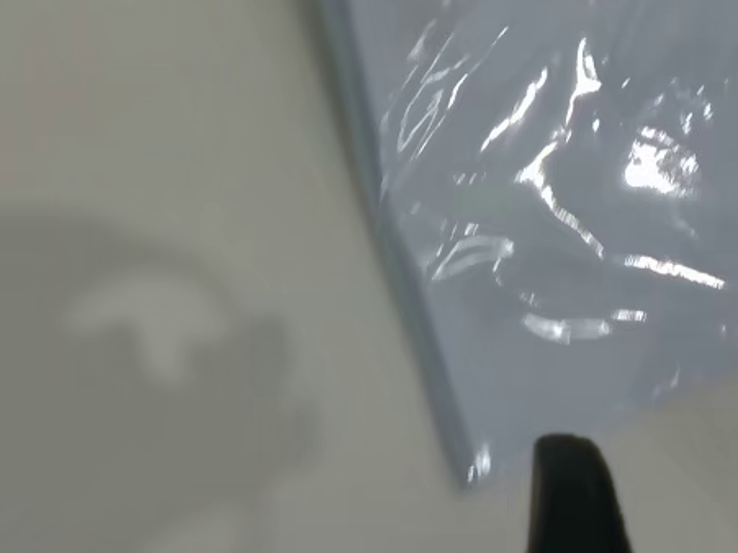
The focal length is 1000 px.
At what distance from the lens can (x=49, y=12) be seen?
362 millimetres

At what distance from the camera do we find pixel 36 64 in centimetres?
36.0

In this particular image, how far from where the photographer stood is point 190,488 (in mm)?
369

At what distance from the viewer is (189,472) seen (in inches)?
14.54

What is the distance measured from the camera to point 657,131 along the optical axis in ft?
1.385

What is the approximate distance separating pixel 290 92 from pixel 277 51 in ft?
0.053

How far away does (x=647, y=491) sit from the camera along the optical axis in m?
0.425

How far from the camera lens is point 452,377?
0.400 metres

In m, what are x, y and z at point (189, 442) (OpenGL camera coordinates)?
(-0.066, -0.061, -0.370)

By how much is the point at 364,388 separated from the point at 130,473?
9.1 centimetres

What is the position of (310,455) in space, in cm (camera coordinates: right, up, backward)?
(-2.2, -6.8, -38.3)

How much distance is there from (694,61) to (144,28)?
228 millimetres

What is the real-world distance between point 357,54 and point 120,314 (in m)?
0.133

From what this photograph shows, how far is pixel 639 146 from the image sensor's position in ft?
1.376

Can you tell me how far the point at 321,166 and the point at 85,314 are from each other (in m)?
0.103

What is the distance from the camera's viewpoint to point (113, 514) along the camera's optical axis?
0.361 meters

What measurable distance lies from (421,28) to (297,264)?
10.5cm

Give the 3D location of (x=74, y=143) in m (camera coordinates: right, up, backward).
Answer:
(-0.104, 0.047, -0.363)
